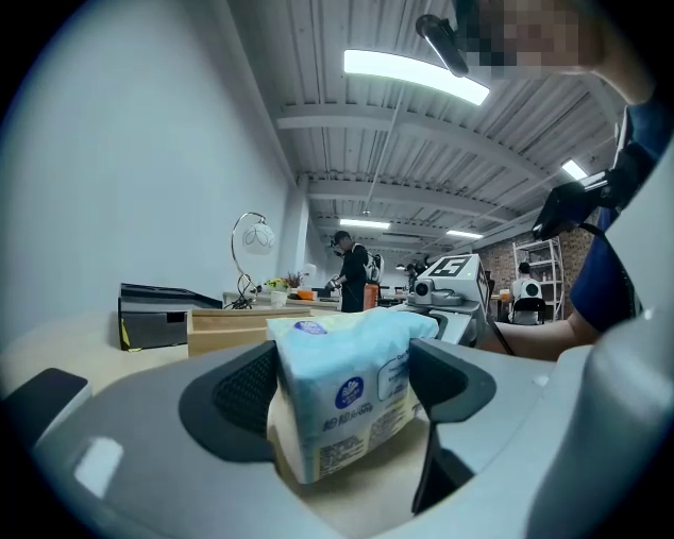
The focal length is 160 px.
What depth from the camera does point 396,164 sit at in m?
2.12

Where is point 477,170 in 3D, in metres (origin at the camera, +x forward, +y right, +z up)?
(1.775, 2.209, 1.555)

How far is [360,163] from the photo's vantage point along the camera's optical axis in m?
2.20

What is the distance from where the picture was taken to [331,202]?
10.978 feet

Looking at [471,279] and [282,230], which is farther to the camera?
[282,230]

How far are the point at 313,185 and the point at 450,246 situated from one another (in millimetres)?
3914

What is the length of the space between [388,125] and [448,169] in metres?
1.37

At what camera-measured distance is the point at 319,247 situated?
4242 mm

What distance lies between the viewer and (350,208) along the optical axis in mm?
3578

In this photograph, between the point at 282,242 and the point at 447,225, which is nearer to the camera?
the point at 282,242

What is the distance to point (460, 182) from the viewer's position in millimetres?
2153

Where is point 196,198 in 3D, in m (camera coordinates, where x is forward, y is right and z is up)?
(0.849, -0.977, 0.490)

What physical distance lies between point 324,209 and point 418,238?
2.54 m

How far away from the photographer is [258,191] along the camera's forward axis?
5.239 feet

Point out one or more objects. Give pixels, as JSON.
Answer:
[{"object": "pack", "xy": [344, 394]}]

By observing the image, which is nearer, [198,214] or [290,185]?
[198,214]

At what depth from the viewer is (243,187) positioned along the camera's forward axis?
52.56 inches

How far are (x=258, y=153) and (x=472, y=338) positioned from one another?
7.015 ft
